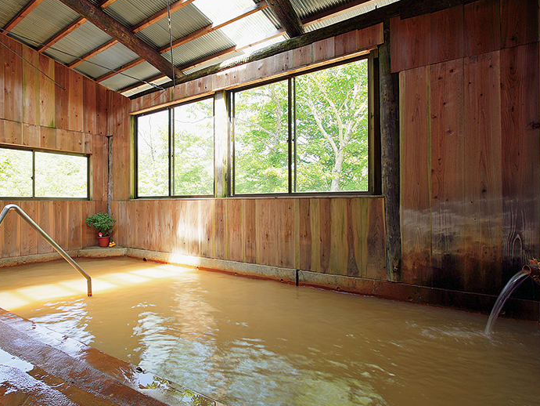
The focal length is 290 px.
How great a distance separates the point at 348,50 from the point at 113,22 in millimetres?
3404

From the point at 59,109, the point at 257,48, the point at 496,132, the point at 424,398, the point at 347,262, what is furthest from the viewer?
the point at 59,109

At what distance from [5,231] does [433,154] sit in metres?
6.13

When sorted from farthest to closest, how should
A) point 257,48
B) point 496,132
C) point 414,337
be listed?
point 257,48, point 496,132, point 414,337

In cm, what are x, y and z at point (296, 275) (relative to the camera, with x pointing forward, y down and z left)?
(361, 89, -32)

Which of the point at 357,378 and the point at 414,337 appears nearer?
the point at 357,378

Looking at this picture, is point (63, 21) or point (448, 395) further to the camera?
point (63, 21)

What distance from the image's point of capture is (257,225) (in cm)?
398

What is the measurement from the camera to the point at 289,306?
9.18ft

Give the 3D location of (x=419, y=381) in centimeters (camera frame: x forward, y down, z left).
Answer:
(158, 95, -80)

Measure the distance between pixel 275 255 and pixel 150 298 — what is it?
157cm

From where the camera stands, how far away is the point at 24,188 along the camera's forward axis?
16.0 ft

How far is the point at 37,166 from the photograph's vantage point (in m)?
5.02

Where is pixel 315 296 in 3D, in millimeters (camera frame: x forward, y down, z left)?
(3107, 992, -483)

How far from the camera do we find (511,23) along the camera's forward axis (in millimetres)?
2496

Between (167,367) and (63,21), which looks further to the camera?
(63,21)

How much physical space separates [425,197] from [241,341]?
7.02ft

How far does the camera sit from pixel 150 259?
17.2ft

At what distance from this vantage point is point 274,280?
379 cm

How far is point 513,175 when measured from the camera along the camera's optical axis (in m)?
2.49

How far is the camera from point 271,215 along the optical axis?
385cm

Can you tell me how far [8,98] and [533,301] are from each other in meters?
7.18

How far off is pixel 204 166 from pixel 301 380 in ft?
13.4
